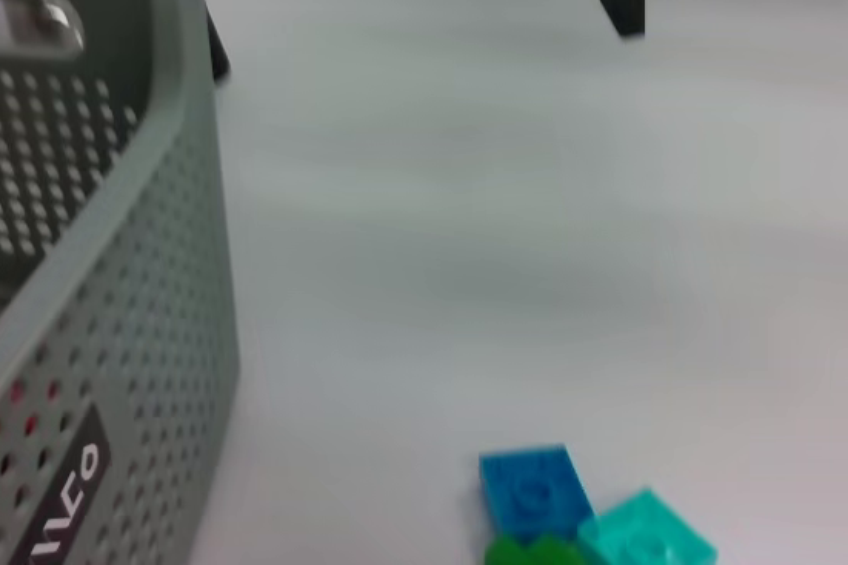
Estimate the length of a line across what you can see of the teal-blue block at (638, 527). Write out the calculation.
Real size ≈ 3.5 cm
Edge pixels: (580, 527), (690, 527)
Size in pixels = 690 - 580 = 110 px
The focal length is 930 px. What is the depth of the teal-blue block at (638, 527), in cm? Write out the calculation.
Depth = focal length * real size / size in pixels = 930 * 3.5 / 110 = 29.6 cm
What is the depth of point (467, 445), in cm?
35.0
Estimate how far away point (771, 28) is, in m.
0.651
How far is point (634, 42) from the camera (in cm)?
63.8
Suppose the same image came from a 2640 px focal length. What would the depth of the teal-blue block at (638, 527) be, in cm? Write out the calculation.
Depth = focal length * real size / size in pixels = 2640 * 3.5 / 110 = 84.0 cm
